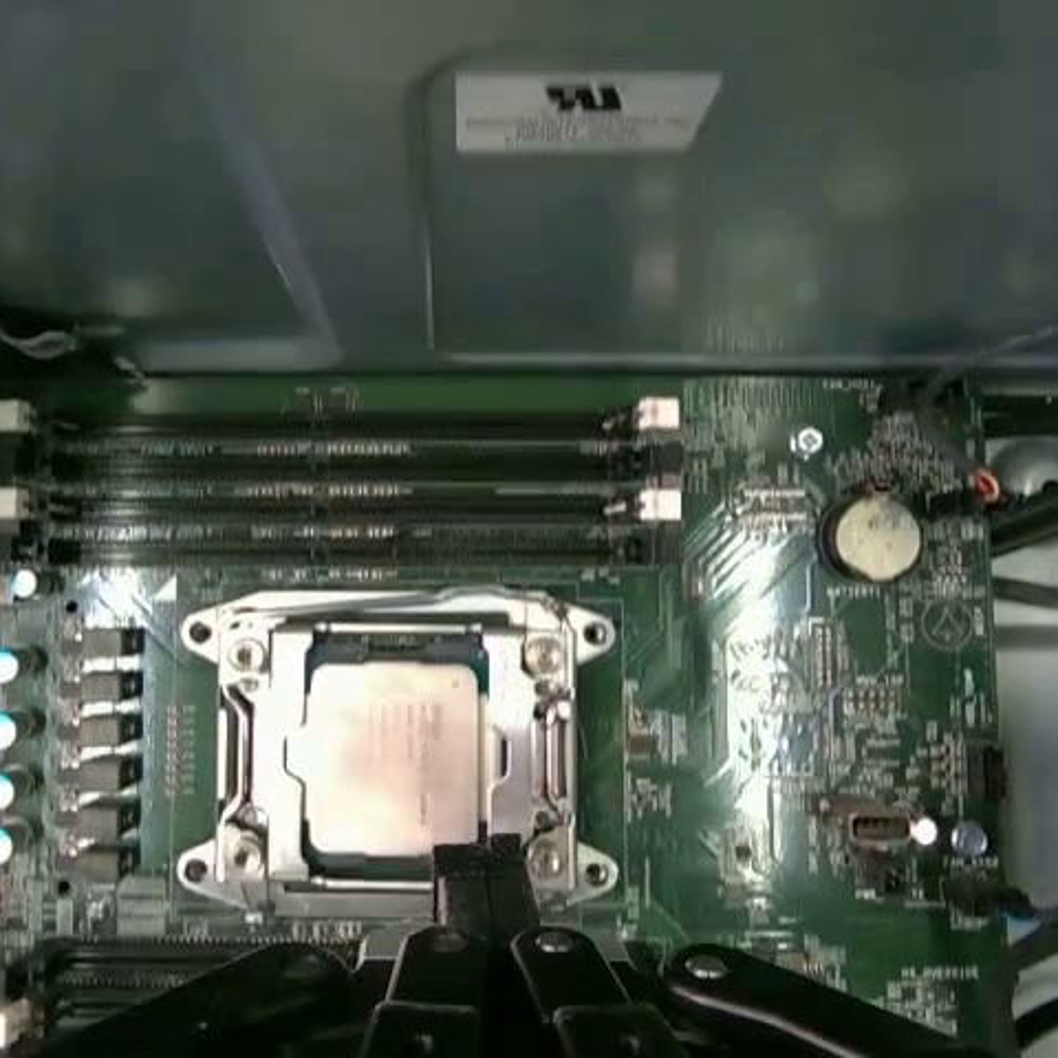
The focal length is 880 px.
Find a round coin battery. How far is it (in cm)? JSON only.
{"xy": [873, 532], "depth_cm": 20.4}
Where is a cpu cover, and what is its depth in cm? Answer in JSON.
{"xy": [241, 737], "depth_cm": 20.3}
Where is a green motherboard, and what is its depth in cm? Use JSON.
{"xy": [765, 728], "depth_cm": 20.7}
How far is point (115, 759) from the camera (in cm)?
20.3
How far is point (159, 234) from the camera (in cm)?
14.3
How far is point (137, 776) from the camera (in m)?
0.207
